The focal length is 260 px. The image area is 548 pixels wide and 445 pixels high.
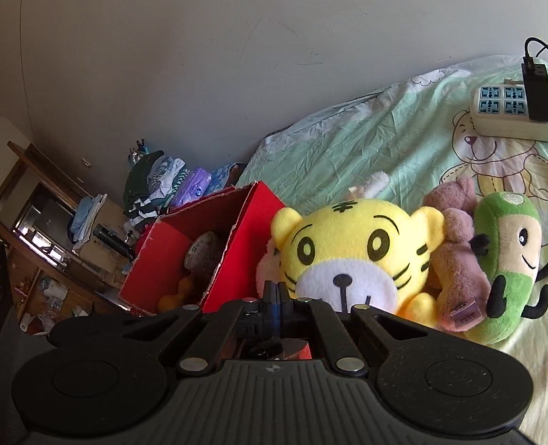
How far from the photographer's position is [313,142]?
0.570 metres

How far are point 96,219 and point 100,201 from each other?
0.107 meters

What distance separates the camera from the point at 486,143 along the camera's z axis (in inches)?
10.78

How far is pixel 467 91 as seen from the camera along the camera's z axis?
340 mm

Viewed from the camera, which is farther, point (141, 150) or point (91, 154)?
point (91, 154)

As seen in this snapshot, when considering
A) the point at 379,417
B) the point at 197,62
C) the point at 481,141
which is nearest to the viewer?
the point at 379,417

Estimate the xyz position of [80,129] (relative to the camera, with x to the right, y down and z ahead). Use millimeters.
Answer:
(-1114, -535, 1180)

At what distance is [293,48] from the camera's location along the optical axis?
1.702 feet

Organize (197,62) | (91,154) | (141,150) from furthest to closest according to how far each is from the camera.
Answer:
(91,154)
(141,150)
(197,62)

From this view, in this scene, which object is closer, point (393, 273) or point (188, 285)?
point (393, 273)

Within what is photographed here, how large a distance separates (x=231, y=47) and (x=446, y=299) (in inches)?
26.77

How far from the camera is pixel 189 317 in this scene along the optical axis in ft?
0.264

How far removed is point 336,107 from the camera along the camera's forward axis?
57.8 cm

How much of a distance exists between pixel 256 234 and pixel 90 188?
7.634 ft

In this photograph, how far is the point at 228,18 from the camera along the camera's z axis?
491 mm

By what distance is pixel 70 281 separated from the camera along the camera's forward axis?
2.100 metres

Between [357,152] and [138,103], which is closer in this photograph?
[357,152]

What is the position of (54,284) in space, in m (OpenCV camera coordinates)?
(-2.246, 0.632, 2.015)

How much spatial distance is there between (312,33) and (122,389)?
2.057 ft

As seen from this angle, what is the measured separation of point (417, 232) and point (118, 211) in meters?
1.467

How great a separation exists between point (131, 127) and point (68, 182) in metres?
1.738

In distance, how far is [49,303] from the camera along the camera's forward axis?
1903 millimetres

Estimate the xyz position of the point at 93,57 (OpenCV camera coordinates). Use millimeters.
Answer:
(-684, -626, 697)
